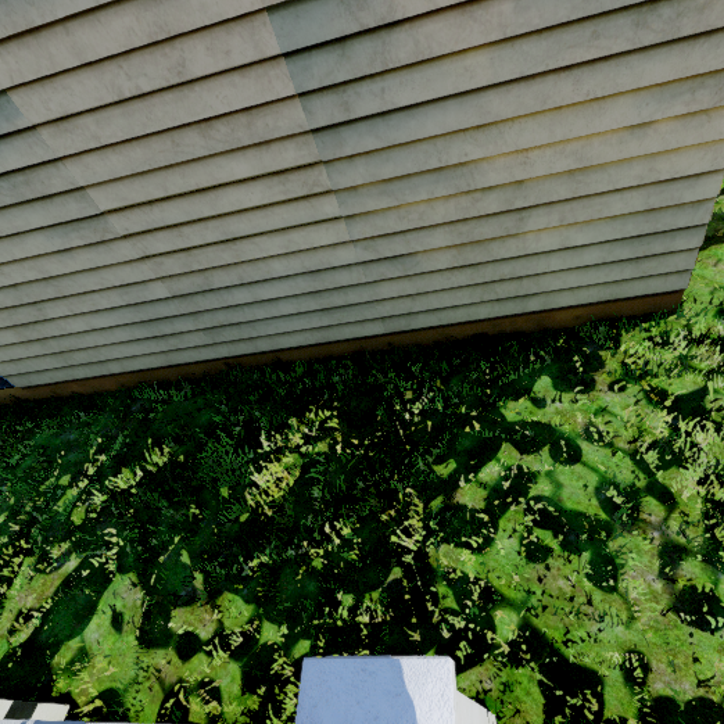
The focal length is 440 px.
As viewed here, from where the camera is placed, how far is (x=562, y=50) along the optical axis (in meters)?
2.66

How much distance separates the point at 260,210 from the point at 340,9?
5.32 feet

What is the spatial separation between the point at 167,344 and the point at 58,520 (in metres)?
2.12

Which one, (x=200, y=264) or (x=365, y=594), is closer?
(x=365, y=594)

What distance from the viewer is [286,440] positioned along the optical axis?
4.68m

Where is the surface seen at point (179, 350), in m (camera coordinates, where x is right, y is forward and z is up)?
(-2.12, 5.35, 0.15)

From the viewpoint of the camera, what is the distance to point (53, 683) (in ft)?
12.8

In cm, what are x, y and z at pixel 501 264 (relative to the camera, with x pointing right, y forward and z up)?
(131, 402, 92)

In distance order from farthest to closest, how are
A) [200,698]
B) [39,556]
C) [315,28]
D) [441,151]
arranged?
[39,556], [200,698], [441,151], [315,28]

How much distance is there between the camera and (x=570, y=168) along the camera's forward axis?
3246 mm

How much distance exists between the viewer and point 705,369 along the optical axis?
3.88 metres

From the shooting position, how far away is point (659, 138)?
3.02 m

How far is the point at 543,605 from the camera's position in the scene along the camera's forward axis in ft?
10.5

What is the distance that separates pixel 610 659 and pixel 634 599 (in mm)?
420

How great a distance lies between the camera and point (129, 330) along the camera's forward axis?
16.8 ft

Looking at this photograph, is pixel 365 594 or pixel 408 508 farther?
pixel 408 508

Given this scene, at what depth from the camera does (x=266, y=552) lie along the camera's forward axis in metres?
4.01

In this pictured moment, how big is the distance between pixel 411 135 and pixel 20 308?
4529 millimetres

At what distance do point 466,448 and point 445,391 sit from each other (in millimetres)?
681

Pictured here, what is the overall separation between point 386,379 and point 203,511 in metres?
2.24

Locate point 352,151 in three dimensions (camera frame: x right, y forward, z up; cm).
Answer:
(-6, 330, 160)

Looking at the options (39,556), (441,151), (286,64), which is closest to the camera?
(286,64)

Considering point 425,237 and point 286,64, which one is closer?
point 286,64
